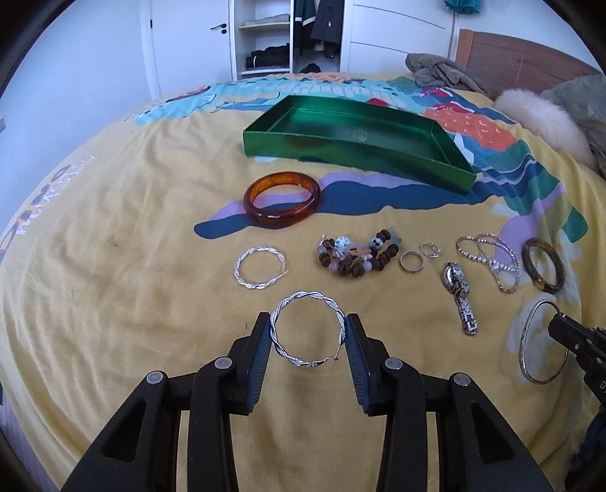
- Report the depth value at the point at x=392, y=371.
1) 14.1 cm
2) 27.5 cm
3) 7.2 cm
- 3
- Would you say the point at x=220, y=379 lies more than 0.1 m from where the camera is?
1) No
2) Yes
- 1
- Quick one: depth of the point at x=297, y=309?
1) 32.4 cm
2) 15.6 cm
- 2
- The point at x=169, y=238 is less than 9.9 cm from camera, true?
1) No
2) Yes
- 1
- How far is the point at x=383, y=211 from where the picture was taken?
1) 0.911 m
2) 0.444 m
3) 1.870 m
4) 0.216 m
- 4
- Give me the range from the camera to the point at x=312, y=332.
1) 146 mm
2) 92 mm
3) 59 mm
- 1
